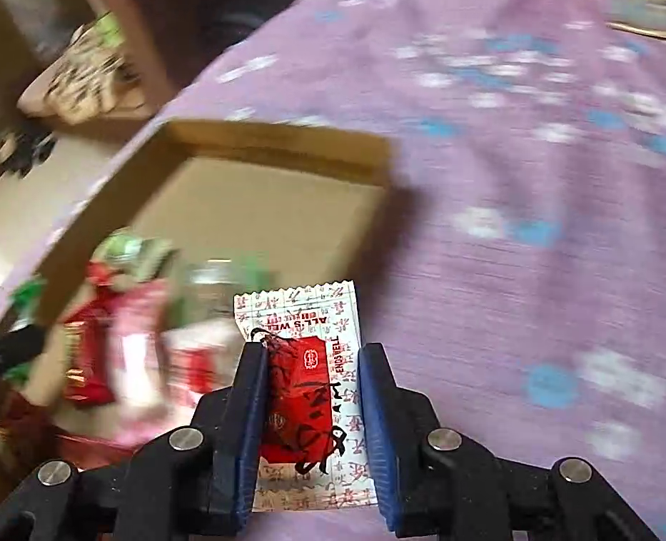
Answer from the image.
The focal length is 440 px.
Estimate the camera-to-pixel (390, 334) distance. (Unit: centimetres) 21.7
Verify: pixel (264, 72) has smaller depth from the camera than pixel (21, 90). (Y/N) Y
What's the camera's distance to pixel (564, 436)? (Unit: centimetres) 16.5
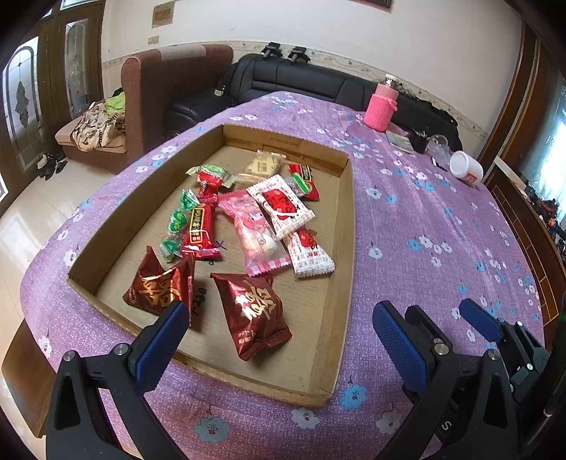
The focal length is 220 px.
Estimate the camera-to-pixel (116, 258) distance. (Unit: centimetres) 15.9
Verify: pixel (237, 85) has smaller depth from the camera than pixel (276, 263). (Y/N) N
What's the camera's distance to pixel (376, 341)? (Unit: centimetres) 16.0
